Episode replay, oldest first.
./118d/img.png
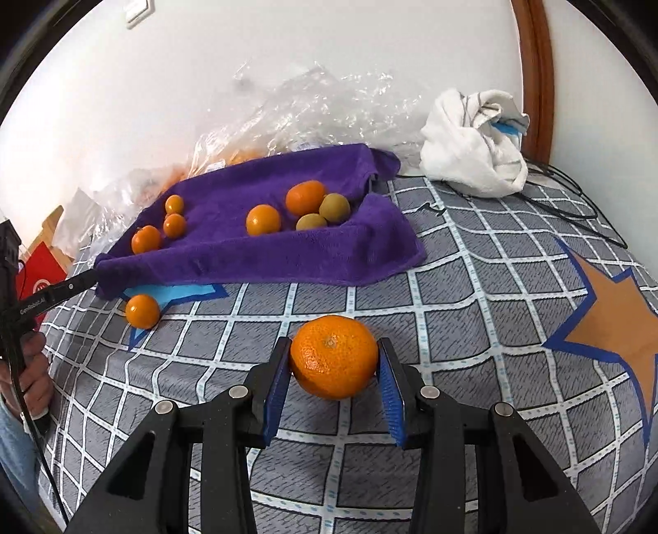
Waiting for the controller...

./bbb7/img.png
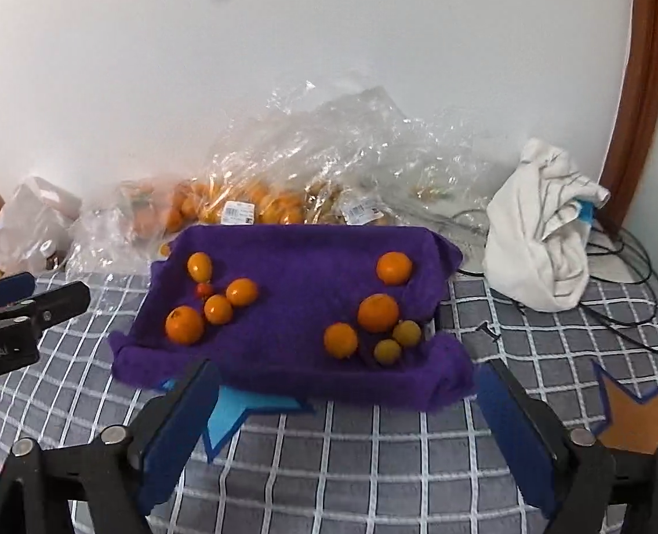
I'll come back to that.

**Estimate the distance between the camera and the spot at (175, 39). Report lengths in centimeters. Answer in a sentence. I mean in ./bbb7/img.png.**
Seen from the camera, the spot at (175, 39) lies at a depth of 42.2 cm.

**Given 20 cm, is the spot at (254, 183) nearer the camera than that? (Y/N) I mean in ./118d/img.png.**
N

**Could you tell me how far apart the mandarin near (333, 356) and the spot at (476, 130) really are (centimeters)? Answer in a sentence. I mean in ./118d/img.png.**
Between the mandarin near (333, 356) and the spot at (476, 130), the distance is 25.2 cm.

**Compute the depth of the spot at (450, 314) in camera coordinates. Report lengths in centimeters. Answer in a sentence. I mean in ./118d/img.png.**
Measured from the camera, the spot at (450, 314) is 13.8 cm away.

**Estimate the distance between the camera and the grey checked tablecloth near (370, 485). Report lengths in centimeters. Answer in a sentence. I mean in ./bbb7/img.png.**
The depth of the grey checked tablecloth near (370, 485) is 25.2 cm.

